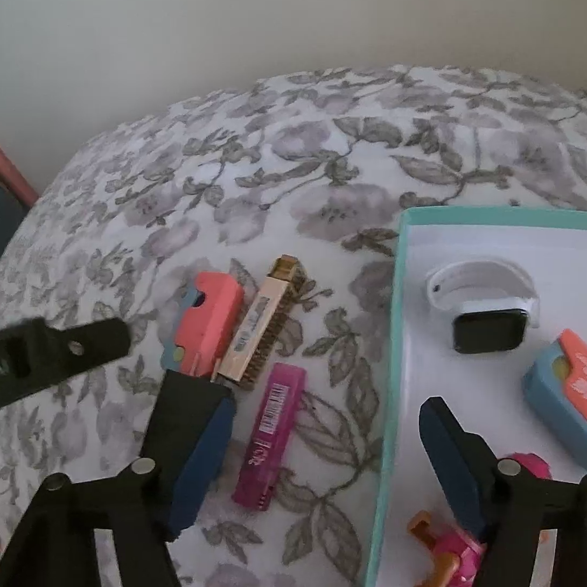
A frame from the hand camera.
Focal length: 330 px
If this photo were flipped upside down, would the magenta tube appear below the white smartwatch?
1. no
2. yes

1

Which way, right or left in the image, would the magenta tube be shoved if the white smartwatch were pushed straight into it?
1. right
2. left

2

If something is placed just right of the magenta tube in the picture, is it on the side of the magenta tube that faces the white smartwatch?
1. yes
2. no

1

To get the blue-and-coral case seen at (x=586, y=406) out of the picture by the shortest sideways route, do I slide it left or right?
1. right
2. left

1

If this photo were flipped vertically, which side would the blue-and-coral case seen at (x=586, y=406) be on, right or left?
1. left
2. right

2

